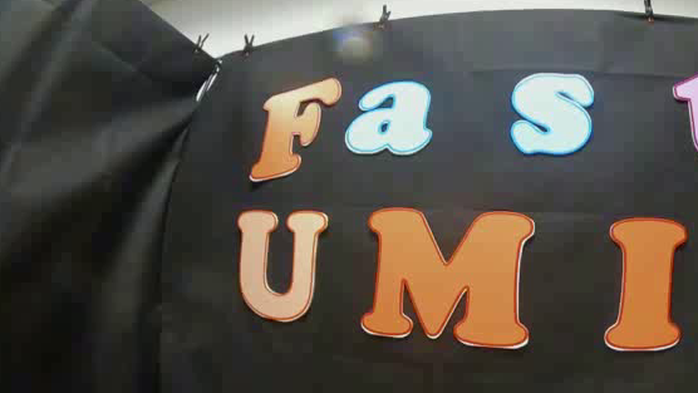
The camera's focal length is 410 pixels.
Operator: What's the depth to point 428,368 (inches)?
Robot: ~29.5 inches
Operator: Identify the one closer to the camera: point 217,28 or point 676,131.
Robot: Point 676,131
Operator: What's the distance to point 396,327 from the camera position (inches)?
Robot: ~31.7 inches
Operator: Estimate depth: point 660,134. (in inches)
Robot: ~27.0 inches
